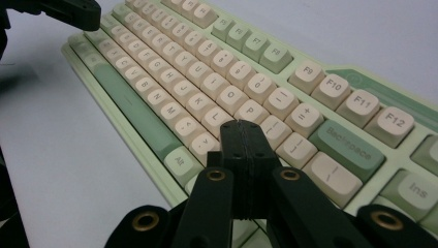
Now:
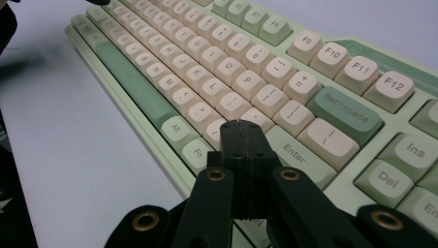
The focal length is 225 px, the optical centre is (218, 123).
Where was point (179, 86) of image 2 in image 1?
[181, 115]
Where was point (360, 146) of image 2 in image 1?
[363, 182]
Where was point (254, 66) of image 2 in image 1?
[256, 95]
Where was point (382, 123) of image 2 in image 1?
[384, 158]
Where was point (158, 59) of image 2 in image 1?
[159, 85]
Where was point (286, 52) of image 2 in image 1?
[288, 80]
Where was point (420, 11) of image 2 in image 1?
[416, 34]
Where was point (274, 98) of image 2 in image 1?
[277, 131]
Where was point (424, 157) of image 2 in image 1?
[426, 198]
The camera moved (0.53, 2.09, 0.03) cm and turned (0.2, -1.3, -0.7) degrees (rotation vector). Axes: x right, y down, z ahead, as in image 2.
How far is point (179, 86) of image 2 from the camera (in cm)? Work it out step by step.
Match in image 1: (181, 115)
Lens distortion: small
Corrected for the turn = (181, 115) rotated by (-0.2, 1.3, 0.7) degrees = (186, 115)
Shift in y = 115 - 86 = 29 px
Pixels from centre = 115 - 123 = -8 px
Depth = (focal length * move down - pixels from centre * move ahead) / shift = (225 * 2.09 - (-8) * 0.03) / 29 = (470.25 - (-0.24)) / 29 = 470.49 / 29 = 16.2 cm
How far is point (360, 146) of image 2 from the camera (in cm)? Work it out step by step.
Match in image 1: (363, 182)
Lens distortion: small
Corrected for the turn = (363, 182) rotated by (-0.2, 1.3, 0.7) degrees = (370, 186)
Shift in y = 186 - 146 = 40 px
Pixels from centre = 186 - 123 = 63 px
Depth = (focal length * move down - pixels from centre * move ahead) / shift = (225 * 2.09 - 63 * 0.03) / 40 = (470.25 - 1.89) / 40 = 468.36 / 40 = 11.7 cm
